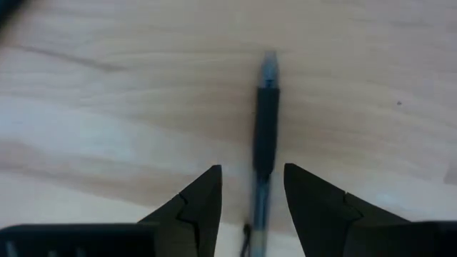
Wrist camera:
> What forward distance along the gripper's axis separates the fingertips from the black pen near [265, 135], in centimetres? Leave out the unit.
1.0
